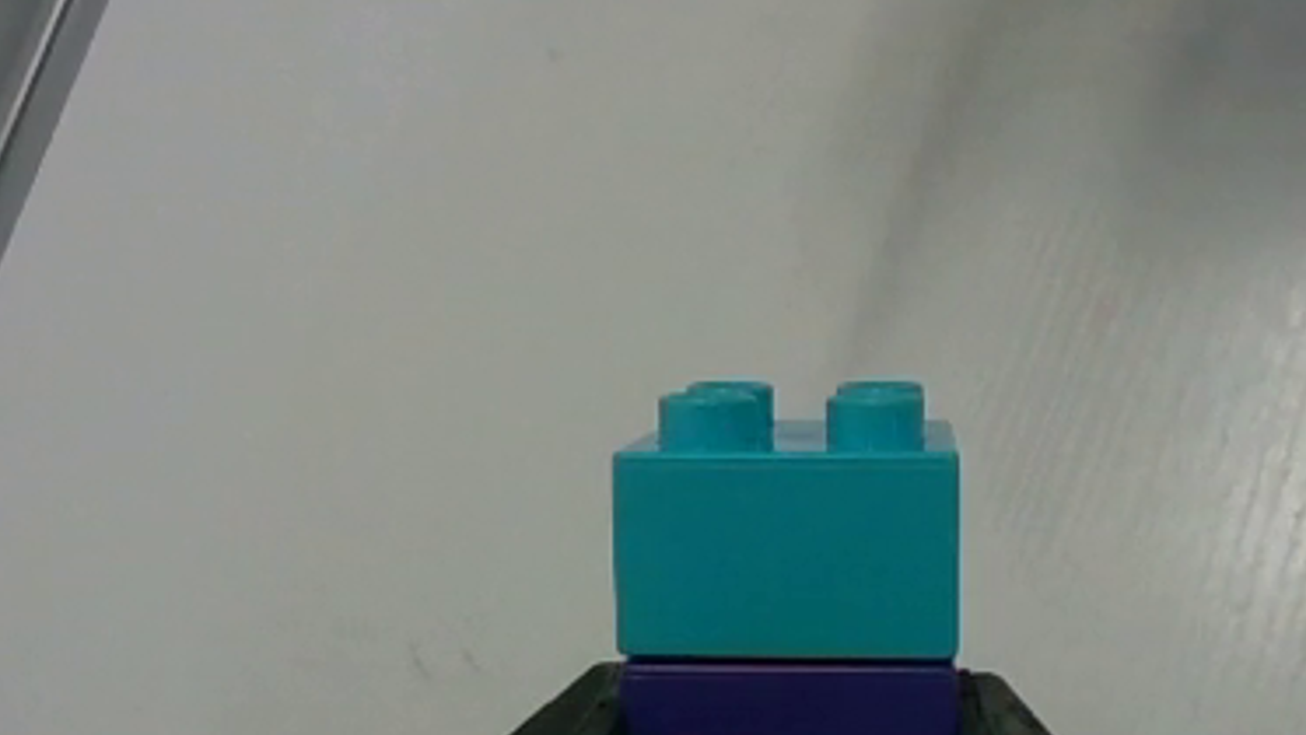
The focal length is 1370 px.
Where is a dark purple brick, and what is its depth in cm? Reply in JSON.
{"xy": [789, 715], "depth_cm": 12.7}
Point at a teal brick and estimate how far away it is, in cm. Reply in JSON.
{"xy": [789, 551], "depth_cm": 12.3}
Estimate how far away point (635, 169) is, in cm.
38.5
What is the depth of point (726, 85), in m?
0.381
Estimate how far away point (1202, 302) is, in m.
0.328
